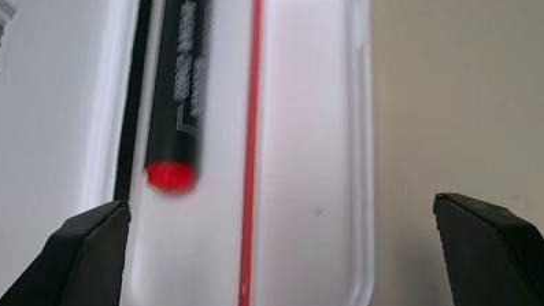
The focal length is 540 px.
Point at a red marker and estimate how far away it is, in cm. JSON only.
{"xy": [180, 78], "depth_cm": 19.4}
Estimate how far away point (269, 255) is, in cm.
17.1
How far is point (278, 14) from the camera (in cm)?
19.9
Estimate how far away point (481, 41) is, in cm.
17.7
